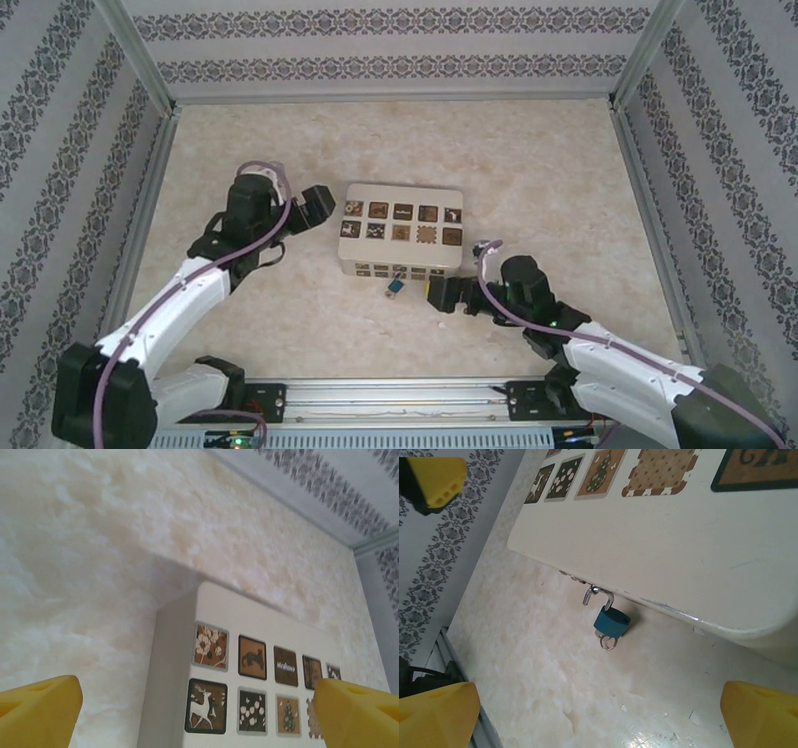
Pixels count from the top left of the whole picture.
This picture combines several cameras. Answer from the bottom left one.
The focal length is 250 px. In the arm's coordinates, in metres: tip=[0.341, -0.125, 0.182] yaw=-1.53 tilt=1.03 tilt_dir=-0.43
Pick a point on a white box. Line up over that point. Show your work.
White box: at (240, 604)
Spot straight below the gripper: (82, 697)
Error right in the picture: about 0.115 m
Error up in the picture: about 0.091 m
Picture right, in the arm's axes = (cos(yaw), sin(yaw)) = (cos(-1.53), sin(-1.53)) = (0.041, -0.999)
Picture up, in the arm's axes = (-sin(yaw), cos(yaw)) = (0.999, 0.041)
Move = error right * picture right + error up * picture up = 0.115 * (0.041, -0.999) + 0.091 * (0.999, 0.041) = (0.096, -0.111) m
New position = tip + move = (0.341, -0.125) + (0.096, -0.111) = (0.437, -0.236) m
Length of the move = sqrt(0.096^2 + (-0.111)^2) = 0.147 m
Lined up to begin with (within 0.02 m)? 0.147 >= 0.02, so no
